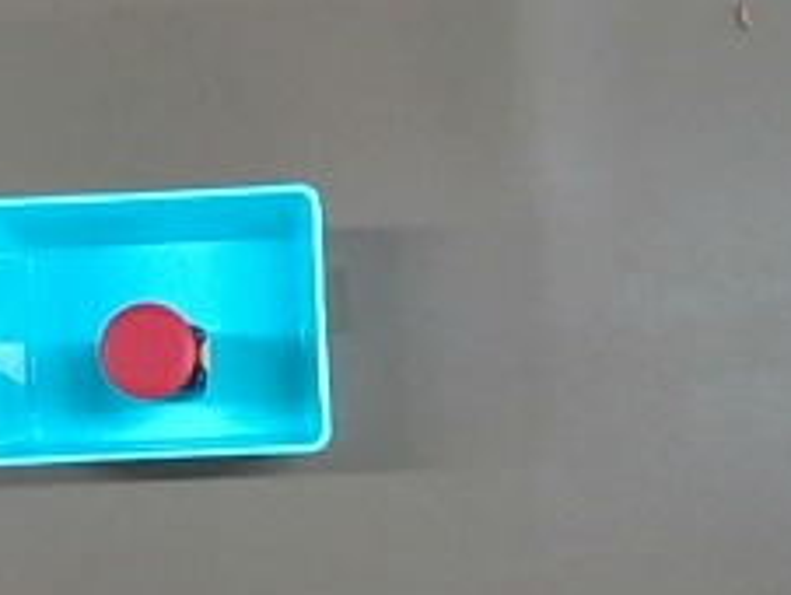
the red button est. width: 39 mm
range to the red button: 539 mm
